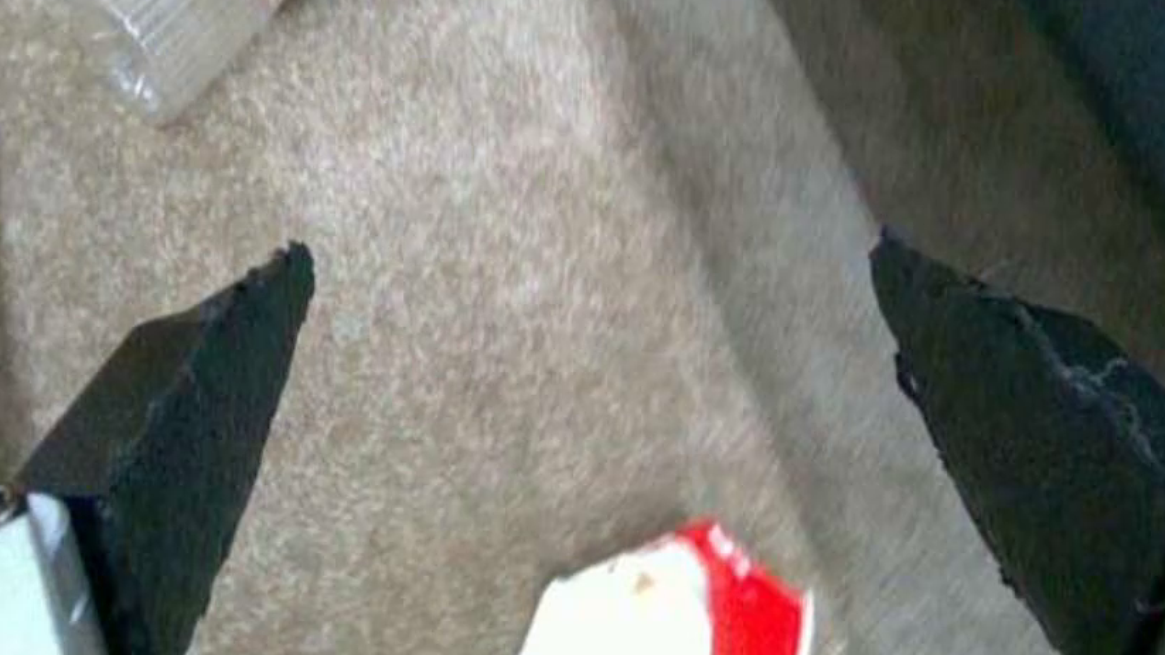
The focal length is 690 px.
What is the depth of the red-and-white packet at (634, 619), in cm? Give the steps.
True size ≈ 12.5 cm
Edge pixels: (534, 619), (811, 619)
Size in the image = 811 - 534 = 277 px
Distance = focal length * true size / size in the image = 690 * 12.5 / 277 = 31.1 cm
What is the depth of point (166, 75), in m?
0.31
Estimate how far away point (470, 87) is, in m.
0.39
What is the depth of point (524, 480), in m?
0.31
